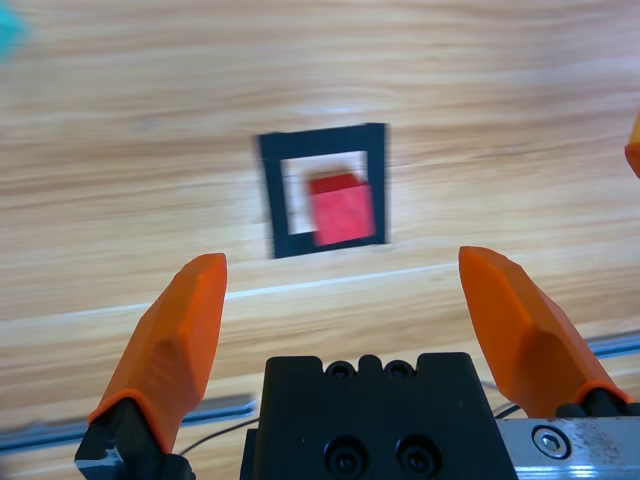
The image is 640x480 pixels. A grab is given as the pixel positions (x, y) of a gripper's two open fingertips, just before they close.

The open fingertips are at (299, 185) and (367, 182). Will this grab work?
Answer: Yes

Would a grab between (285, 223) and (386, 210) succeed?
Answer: Yes

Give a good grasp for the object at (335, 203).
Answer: [[296, 209], [372, 199]]

